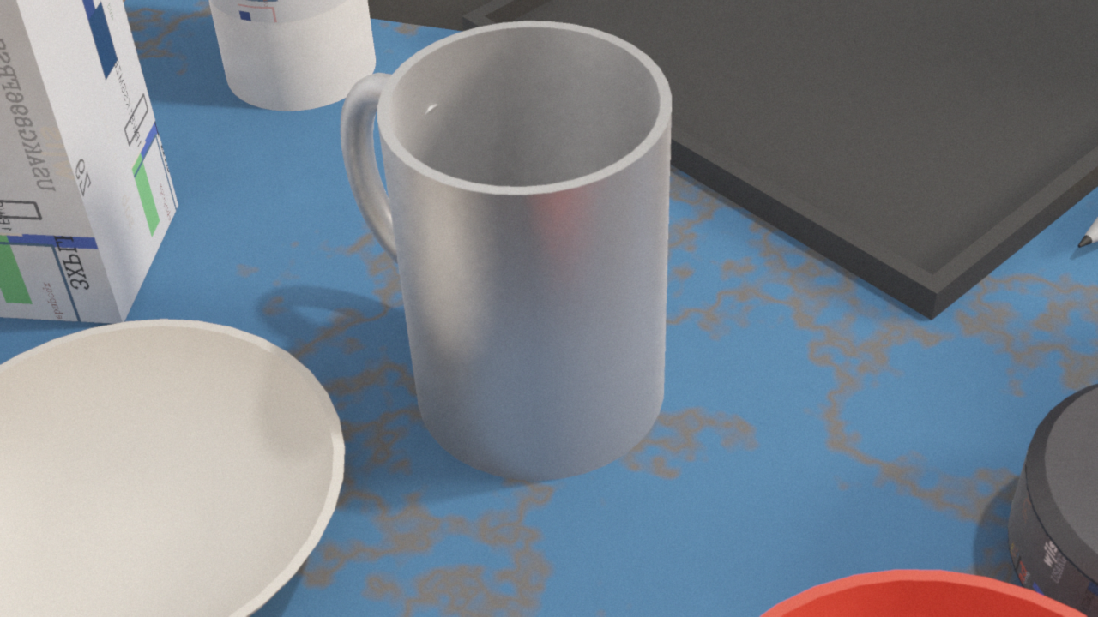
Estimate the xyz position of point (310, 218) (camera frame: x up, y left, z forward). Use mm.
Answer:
(32, 85, 520)

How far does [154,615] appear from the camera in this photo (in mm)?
395

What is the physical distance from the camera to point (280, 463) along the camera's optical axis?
426 millimetres

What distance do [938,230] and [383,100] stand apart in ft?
0.693

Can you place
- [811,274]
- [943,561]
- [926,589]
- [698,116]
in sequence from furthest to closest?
[698,116], [811,274], [943,561], [926,589]

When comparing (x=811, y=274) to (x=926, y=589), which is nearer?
(x=926, y=589)

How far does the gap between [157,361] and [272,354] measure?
3.9 centimetres

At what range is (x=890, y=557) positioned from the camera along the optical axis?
1.330 feet

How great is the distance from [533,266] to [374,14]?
0.283m

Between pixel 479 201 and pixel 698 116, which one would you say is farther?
pixel 698 116

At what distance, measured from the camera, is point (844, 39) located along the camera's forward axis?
1.919 ft

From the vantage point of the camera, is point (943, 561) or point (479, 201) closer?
point (479, 201)

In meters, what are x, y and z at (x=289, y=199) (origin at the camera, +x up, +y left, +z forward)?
(0.039, 0.094, 0.529)

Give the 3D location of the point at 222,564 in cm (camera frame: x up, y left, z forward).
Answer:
(-7.1, 9.1, 40.7)

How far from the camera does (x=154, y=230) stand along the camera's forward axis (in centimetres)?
50.6

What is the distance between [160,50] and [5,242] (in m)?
0.164

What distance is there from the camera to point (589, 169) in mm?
438

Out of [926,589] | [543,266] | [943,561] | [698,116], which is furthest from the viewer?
[698,116]

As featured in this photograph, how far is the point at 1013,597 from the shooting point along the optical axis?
0.340m

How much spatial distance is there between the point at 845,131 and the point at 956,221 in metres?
0.061

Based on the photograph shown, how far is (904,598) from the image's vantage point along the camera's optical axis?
34.7cm

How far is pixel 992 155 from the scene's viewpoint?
20.78 inches

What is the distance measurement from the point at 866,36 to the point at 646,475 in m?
0.243
